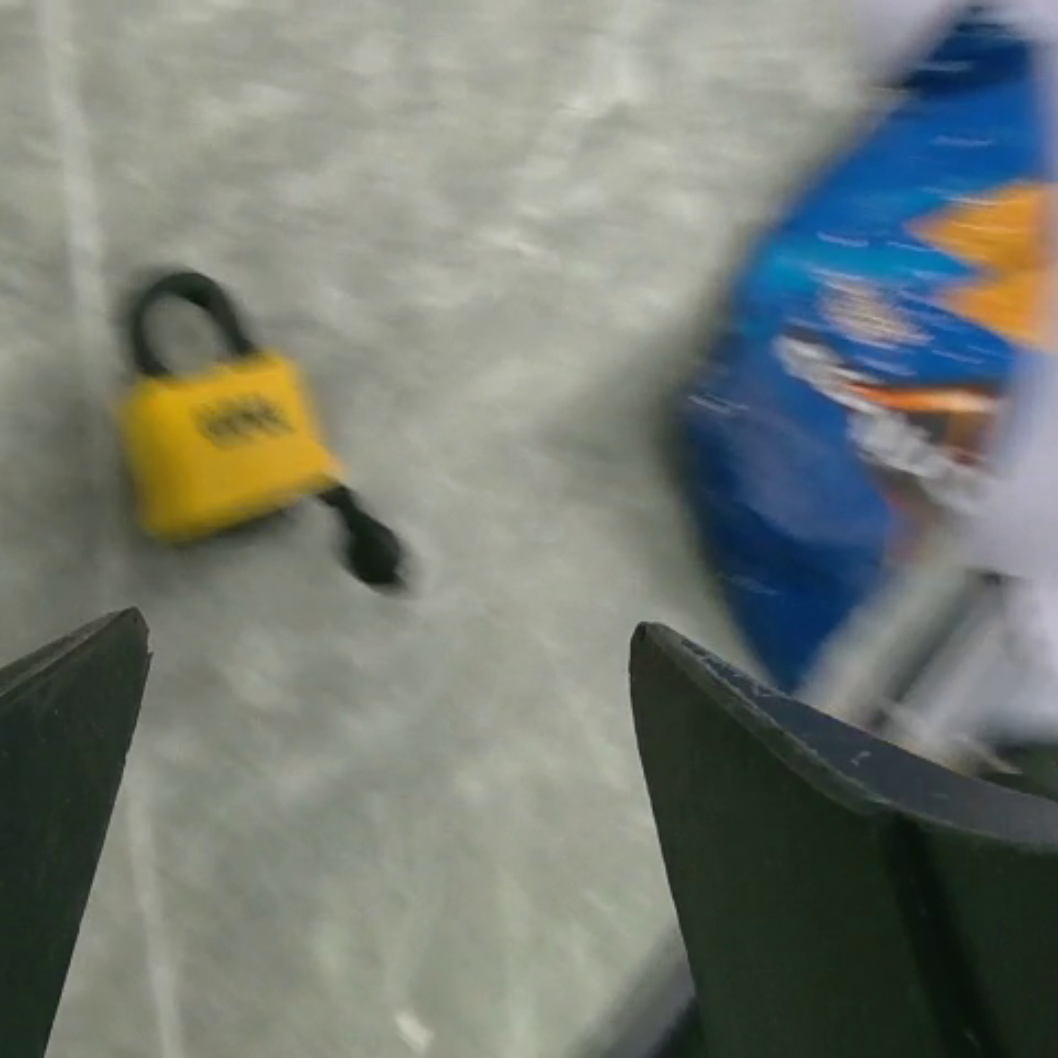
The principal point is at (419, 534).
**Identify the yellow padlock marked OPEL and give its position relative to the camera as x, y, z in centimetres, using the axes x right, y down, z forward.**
(-4.7, -2.0, 20.7)

